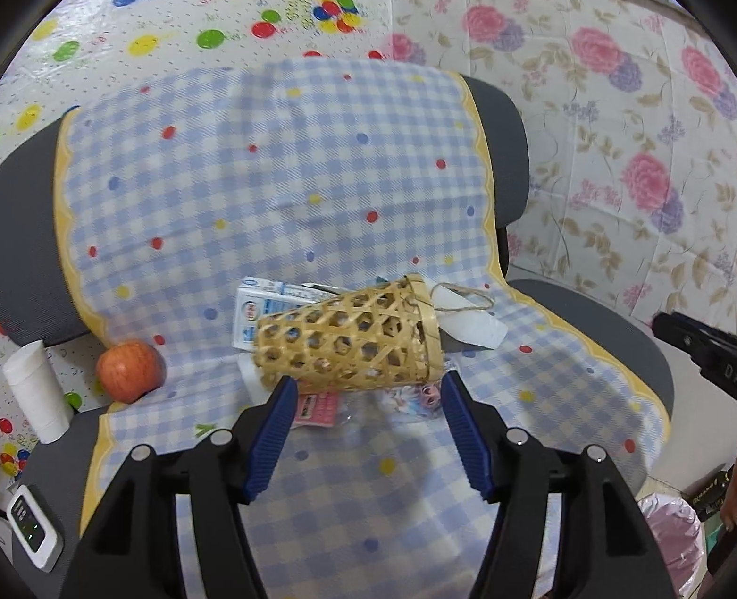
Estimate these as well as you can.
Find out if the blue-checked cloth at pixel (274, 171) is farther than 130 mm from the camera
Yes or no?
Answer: Yes
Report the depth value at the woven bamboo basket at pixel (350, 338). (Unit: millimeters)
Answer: Maybe 191 mm.
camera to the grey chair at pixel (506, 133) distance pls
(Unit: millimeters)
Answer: I'd estimate 388 mm.
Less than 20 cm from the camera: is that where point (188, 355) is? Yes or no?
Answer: No
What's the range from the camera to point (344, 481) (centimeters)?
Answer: It's about 16.7 cm away.
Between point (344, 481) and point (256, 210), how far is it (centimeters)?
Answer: Estimated: 26.2 cm.
